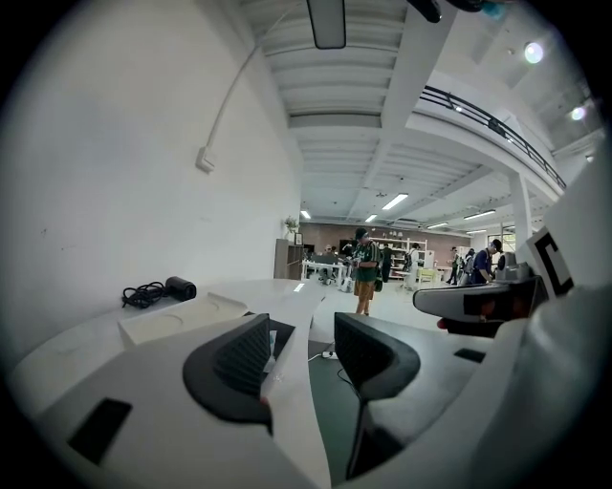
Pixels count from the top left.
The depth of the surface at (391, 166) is 2.3 metres.
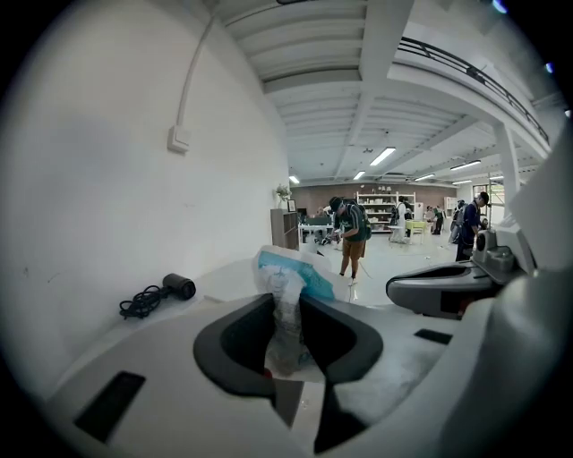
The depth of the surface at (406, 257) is 2.9 metres.
